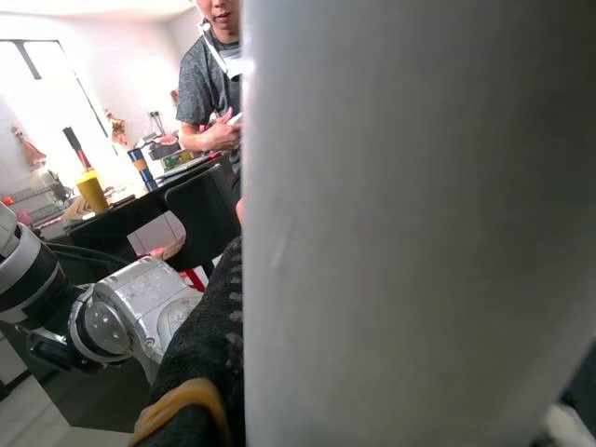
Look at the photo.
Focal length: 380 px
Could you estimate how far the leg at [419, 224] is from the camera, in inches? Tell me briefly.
The leg at [419, 224] has a depth from the camera of 1.6 inches.
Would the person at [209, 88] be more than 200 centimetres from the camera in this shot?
no
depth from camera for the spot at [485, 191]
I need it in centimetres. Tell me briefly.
The spot at [485, 191] lies at roughly 3.9 centimetres from the camera.
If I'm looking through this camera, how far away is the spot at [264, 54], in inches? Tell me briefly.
The camera sees the spot at [264, 54] at a depth of 1.5 inches.
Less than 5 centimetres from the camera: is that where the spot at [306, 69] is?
yes
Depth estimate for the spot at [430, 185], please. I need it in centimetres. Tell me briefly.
The spot at [430, 185] sits 4.0 centimetres from the camera.
